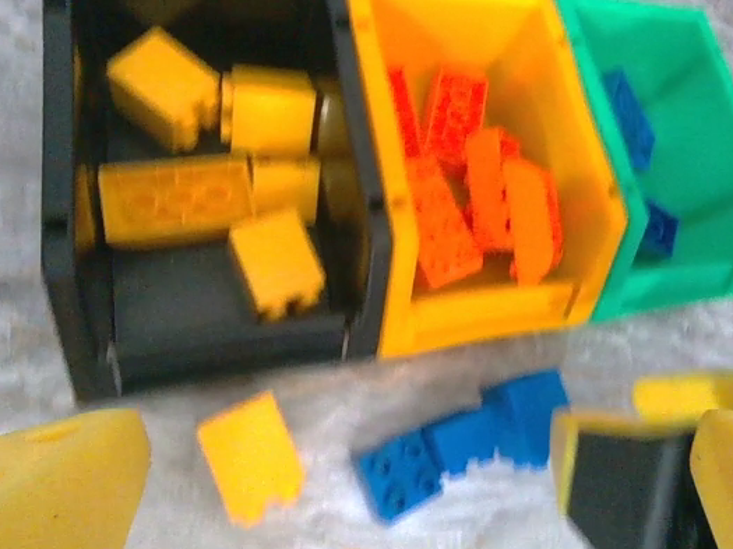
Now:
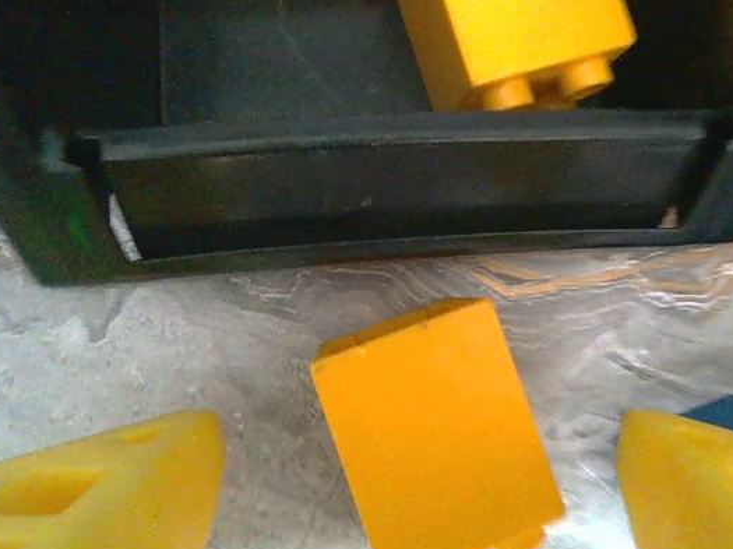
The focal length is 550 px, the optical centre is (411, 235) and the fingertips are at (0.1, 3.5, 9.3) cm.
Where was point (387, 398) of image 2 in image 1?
[228, 443]
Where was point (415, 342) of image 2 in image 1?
[239, 417]
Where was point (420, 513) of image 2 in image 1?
[245, 491]
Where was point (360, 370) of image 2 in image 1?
[216, 432]
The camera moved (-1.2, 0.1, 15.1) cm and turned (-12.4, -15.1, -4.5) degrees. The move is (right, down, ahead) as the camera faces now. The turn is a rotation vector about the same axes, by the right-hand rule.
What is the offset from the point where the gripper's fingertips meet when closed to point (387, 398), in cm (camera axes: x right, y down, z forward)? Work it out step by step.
Match in image 1: (228, 443)
Lens distortion: small
Without the rotation = (228, 443) rotated by (12.4, 15.1, 4.5) degrees = (375, 300)
Parallax in y = 300 - 398 = -98 px
Pixels from centre = 300 - 235 = 65 px
Depth = (focal length * move down - pixels from centre * move ahead) / parallax = (550 * 0.1 - 65 * 15.1) / (-98) = (55 - 981.5) / (-98) = -926.5 / (-98) = 9.5 cm
Right of the camera = (x - centre x) * depth / focal length = (387 - 411) * 9.5 / 550 = -0.4 cm
Down from the camera = (y - centre y) * depth / focal length = (398 - 235) * 9.5 / 550 = 2.8 cm
Offset = (right, down, depth) - fingertips = (-0.4, 2.8, 9.5) - (0.1, 3.5, 9.3) = (-0.5, -0.7, 0.2) cm
Between the fingers? yes
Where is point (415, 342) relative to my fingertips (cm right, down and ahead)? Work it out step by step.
Match in image 1: (239, 417)
Lens distortion: small
Without the rotation = (239, 417) rotated by (12.4, 15.1, 4.5) degrees = (386, 279)
Parallax in y = 279 - 342 = -63 px
Pixels from centre = 279 - 235 = 44 px
Depth = (focal length * move down - pixels from centre * move ahead) / parallax = (550 * 0.1 - 44 * 15.1) / (-63) = (55 - 664.4) / (-63) = -609.4 / (-63) = 9.7 cm
Right of the camera = (x - centre x) * depth / focal length = (415 - 411) * 9.7 / 550 = 0.1 cm
Down from the camera = (y - centre y) * depth / focal length = (342 - 235) * 9.7 / 550 = 1.9 cm
Offset = (right, down, depth) - fingertips = (0.1, 1.9, 9.7) - (0.1, 3.5, 9.3) = (0.0, -1.6, 0.4) cm
Between the fingers? maybe
